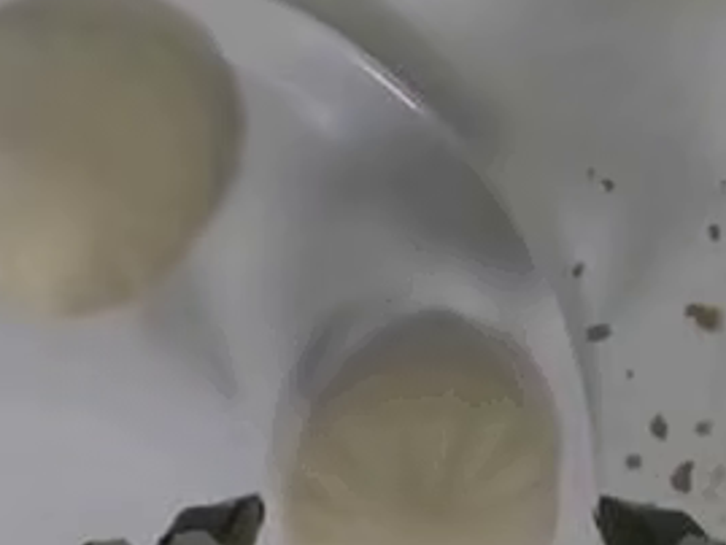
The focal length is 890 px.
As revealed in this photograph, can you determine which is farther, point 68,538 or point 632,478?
point 632,478

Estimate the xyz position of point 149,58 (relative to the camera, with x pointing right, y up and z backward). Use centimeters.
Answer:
(-5.7, 5.7, -24.0)

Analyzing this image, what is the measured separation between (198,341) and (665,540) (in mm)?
139

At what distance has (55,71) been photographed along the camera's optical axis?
23.4cm

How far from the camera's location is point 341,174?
0.261 meters

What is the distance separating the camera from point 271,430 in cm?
26.2

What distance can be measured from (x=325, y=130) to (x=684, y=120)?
0.127 m

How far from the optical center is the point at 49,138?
23.4 cm

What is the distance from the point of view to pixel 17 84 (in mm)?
233

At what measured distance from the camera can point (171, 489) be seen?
255 millimetres

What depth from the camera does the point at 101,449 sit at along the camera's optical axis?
0.251 meters

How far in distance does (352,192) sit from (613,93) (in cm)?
9.8

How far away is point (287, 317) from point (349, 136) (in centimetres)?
5.6

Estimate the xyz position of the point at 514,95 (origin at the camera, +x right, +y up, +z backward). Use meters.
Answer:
(0.049, 0.056, -0.284)

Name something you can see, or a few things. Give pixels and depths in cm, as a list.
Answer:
- white plate [408, 157]: 26.0 cm

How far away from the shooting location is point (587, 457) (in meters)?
0.277
